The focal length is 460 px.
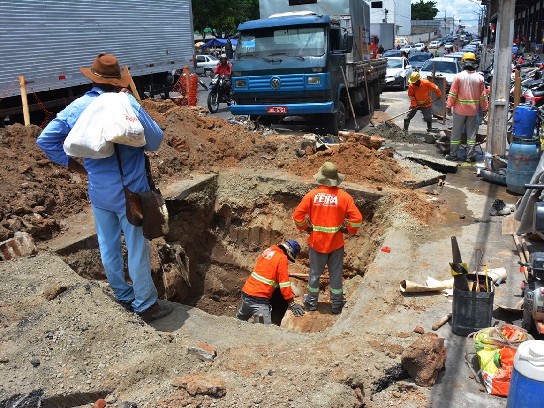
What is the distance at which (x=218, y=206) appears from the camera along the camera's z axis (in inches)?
312

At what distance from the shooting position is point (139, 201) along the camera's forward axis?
12.8ft

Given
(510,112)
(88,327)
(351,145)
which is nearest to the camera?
(88,327)

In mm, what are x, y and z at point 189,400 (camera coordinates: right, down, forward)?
(-539, 1289, 2999)

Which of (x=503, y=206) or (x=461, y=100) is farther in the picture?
(x=461, y=100)

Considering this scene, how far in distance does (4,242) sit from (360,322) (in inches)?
146

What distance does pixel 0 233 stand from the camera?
4.86 m

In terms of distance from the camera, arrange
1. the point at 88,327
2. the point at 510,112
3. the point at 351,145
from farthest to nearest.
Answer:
the point at 510,112 > the point at 351,145 > the point at 88,327

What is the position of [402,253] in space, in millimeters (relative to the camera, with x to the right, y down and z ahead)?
(1556, 594, 5419)

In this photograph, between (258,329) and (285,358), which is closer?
(285,358)

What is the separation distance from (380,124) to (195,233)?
7.59 metres

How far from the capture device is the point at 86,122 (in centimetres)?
365

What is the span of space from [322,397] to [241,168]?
5.81 metres

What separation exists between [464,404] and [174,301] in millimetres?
4538

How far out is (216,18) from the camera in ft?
127

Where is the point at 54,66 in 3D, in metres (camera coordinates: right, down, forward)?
(-5.71, -3.62, 12.07)

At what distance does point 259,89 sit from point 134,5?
7036 mm

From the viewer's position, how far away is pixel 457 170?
8.89 meters

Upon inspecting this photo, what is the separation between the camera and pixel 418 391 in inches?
129

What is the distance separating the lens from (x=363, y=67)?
13.5 meters

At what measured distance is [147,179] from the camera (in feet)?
13.8

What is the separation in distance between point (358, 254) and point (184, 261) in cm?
269

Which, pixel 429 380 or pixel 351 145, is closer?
pixel 429 380
